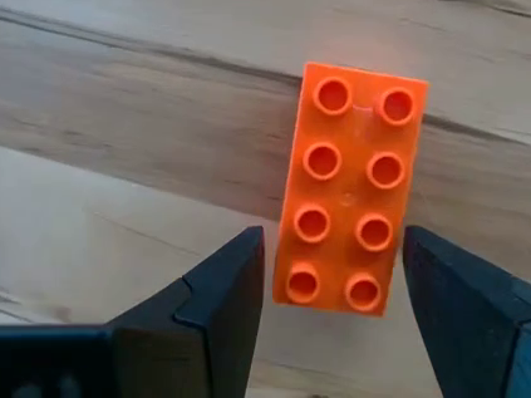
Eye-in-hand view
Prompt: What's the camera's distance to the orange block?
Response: 10.2 cm.

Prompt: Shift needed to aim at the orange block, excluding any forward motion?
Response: Right 0.2 cm and up 1.7 cm.

